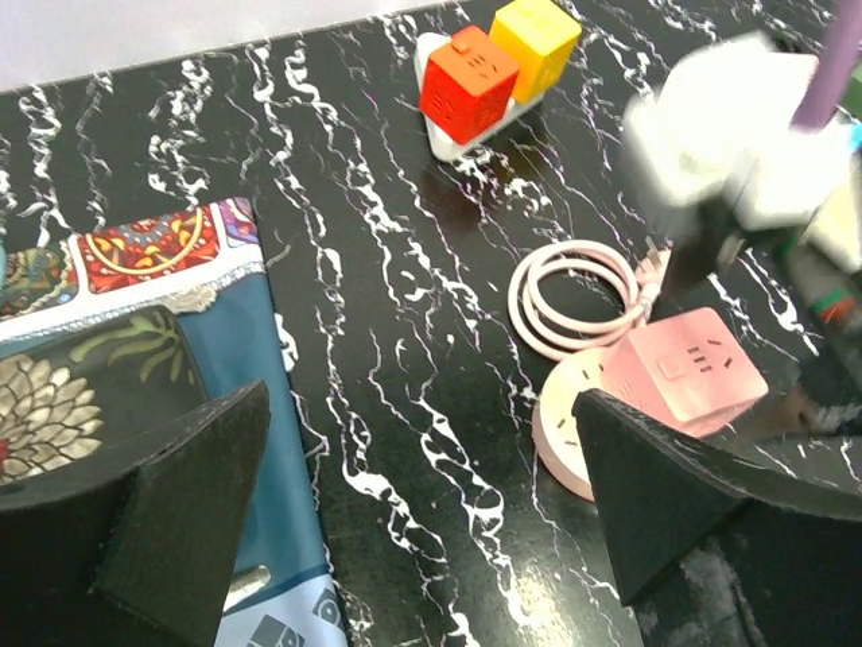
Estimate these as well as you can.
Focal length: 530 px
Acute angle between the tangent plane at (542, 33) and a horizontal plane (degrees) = 12
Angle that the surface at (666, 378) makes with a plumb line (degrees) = 83
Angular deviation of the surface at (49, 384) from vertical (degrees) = 75
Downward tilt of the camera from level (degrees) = 59
